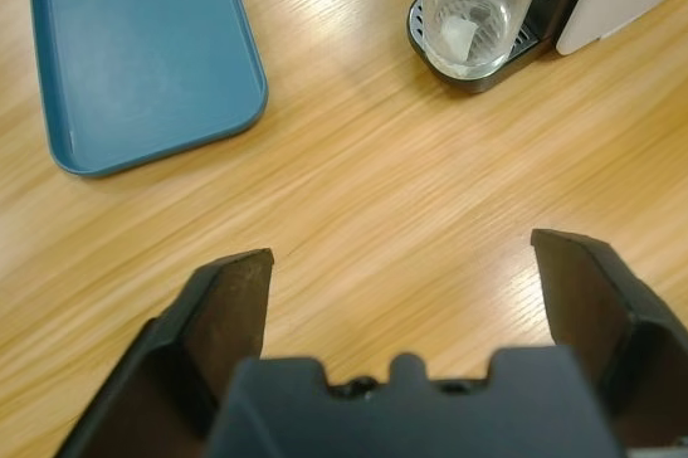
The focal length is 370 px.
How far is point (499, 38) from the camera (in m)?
0.23
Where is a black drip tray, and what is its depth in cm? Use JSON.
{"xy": [428, 58], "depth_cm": 27.2}
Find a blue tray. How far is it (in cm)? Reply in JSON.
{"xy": [145, 54], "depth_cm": 29.8}
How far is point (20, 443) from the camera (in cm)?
25.1
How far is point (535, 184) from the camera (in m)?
0.28
